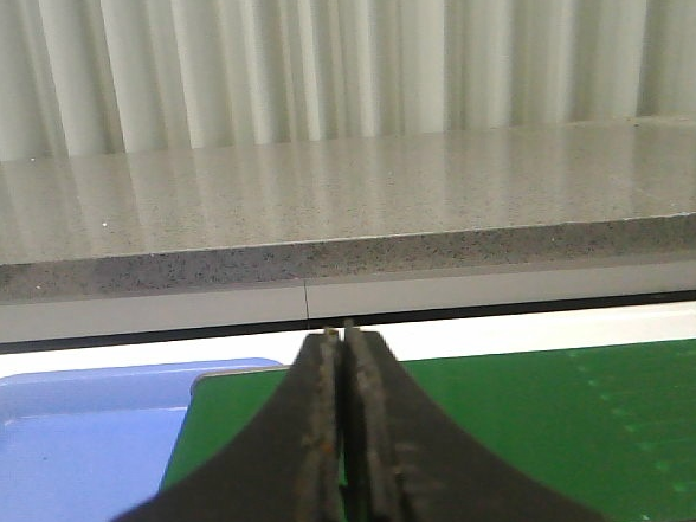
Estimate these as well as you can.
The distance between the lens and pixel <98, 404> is 482mm.
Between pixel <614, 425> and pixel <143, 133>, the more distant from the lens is pixel <143, 133>.
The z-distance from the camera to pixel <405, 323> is 611mm.
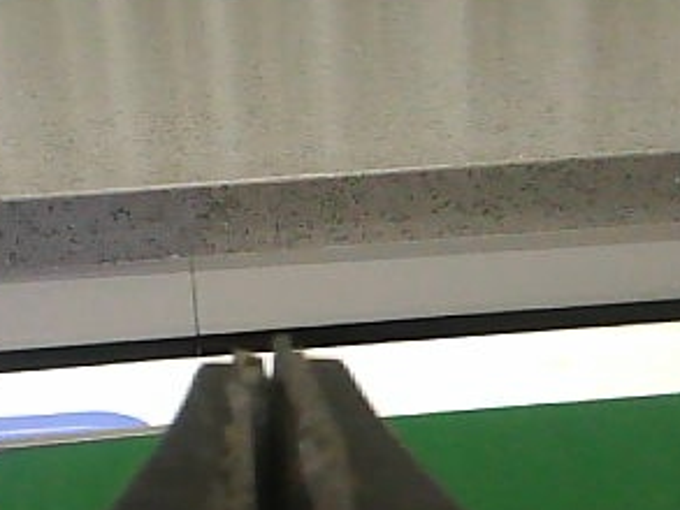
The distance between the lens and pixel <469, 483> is 364mm.
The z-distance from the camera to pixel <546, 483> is 363mm.
